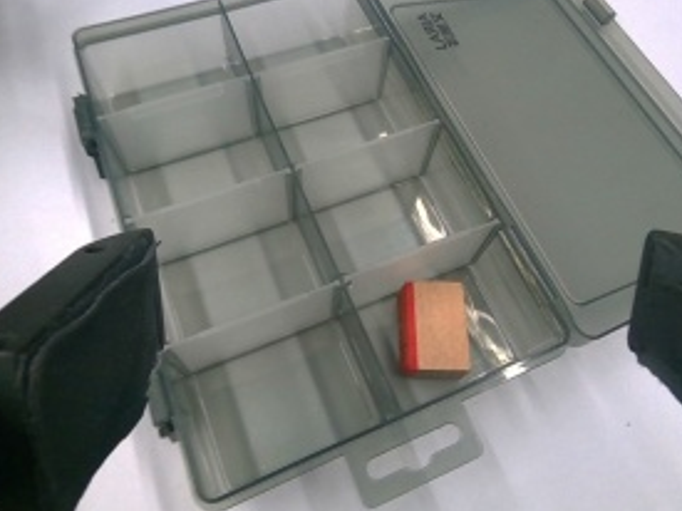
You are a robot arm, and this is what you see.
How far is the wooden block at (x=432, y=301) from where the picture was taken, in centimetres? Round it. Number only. 21
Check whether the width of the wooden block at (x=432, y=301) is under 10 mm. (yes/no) No.
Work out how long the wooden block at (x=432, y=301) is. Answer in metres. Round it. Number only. 0.04
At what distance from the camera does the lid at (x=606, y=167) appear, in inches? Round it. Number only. 10
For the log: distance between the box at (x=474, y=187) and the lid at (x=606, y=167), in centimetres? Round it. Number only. 9
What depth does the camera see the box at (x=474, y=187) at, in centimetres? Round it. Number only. 21
